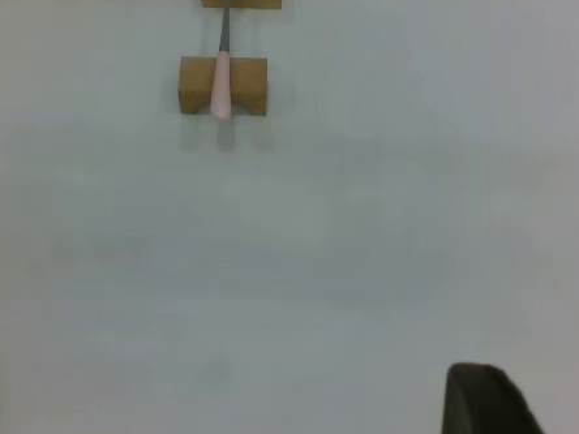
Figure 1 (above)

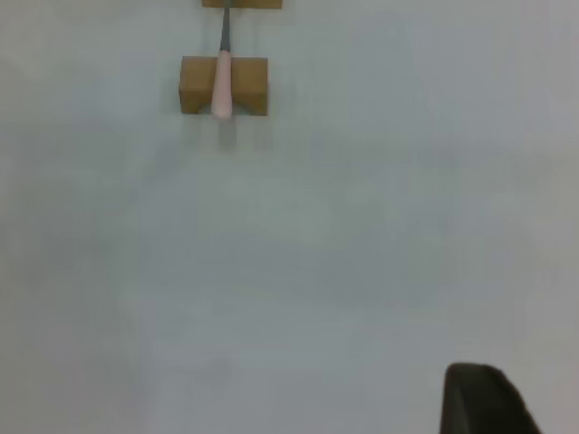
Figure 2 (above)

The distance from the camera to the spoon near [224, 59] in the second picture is 54 cm.
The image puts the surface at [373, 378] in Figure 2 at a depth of 47 cm.
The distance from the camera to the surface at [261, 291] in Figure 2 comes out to 49 cm.
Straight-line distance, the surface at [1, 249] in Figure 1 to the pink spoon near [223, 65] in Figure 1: 19 cm.
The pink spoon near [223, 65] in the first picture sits 54 cm from the camera.
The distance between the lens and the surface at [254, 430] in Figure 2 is 45 cm.
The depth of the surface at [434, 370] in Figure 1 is 48 cm.
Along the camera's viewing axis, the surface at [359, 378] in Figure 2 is 47 cm out.
